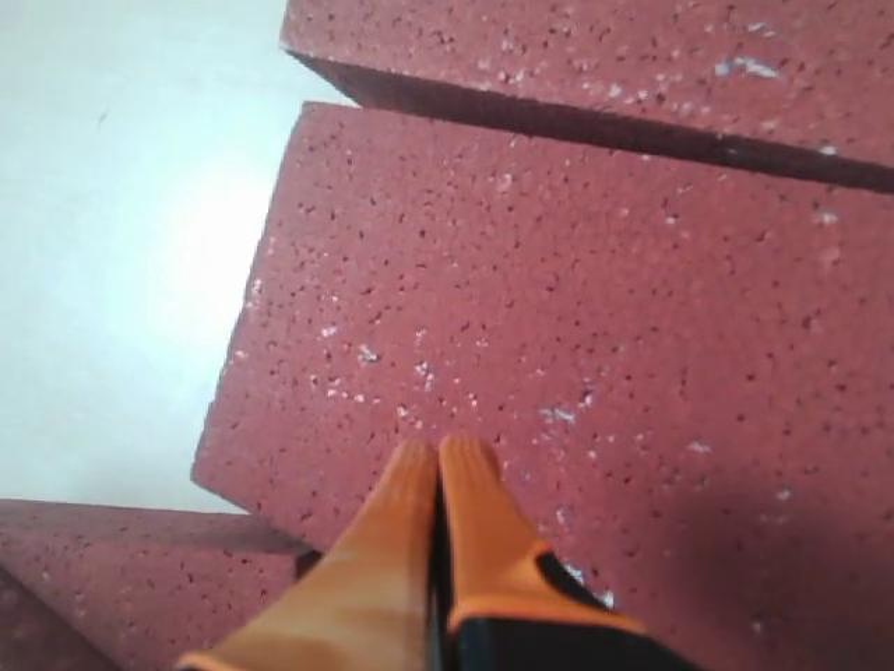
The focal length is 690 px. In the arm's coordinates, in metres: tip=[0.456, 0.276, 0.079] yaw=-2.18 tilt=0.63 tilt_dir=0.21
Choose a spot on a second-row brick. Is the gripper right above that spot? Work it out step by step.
Second-row brick: at (559, 322)
Where the gripper would land: (534, 453)
Offset right in the image ≈ 0.005 m
Offset up in the image ≈ 0.031 m
Image right, in the arm's axes = (cos(yaw), sin(yaw)) = (cos(-2.18), sin(-2.18)) = (-0.572, -0.820)
Image up, in the arm's axes = (-sin(yaw), cos(yaw)) = (0.820, -0.572)
Move = offset right × image right + offset up × image up = 0.005 × (-0.572, -0.820) + 0.031 × (0.820, -0.572) = (0.023, -0.022) m
New position = tip + move = (0.456, 0.276) + (0.023, -0.022) = (0.479, 0.254) m
Distance to move = √(0.023² + (-0.022)²) = 0.032 m
Lined up (within 0.02 m)? 0.032 ≥ 0.02, so no
